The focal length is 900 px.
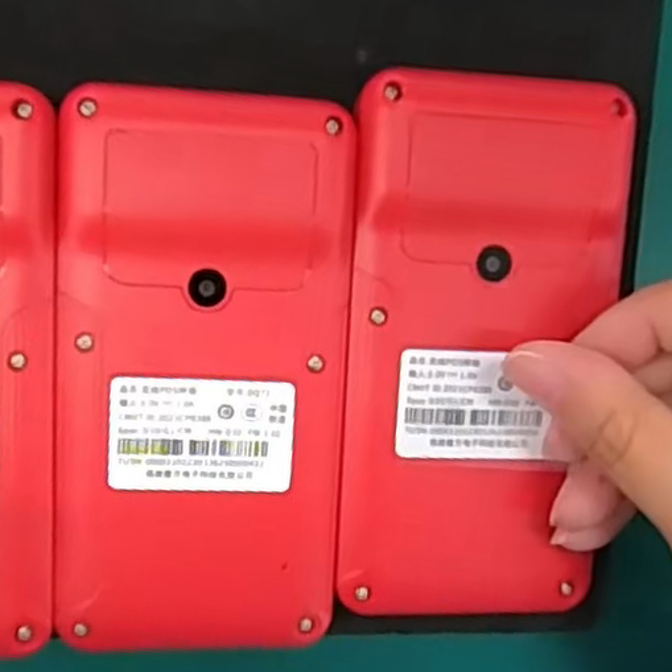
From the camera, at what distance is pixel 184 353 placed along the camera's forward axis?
19.1 centimetres

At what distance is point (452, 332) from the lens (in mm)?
203

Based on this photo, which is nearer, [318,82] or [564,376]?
[564,376]

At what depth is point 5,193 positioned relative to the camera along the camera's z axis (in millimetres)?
179

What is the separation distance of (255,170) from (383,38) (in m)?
0.049

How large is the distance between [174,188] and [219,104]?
0.019m

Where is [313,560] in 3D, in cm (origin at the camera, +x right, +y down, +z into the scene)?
(-0.5, 5.1, 20.1)

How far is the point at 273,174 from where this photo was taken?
0.619ft

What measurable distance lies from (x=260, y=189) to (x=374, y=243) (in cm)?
2.8

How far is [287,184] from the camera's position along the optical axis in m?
0.189

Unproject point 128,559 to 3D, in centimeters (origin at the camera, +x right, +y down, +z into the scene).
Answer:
(-4.6, 4.9, 19.4)

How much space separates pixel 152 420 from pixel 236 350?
0.077 feet

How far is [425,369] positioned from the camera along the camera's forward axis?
0.663 feet

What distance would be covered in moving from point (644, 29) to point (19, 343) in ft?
0.531

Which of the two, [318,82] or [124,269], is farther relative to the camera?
[318,82]

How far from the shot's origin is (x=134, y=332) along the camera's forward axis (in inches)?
7.43

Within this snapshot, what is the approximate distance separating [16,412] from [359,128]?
94 millimetres

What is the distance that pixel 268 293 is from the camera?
19.3cm

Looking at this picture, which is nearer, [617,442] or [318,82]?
[617,442]

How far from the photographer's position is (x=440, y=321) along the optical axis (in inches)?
7.96

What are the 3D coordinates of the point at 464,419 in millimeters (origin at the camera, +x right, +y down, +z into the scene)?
(29, 19, 204)
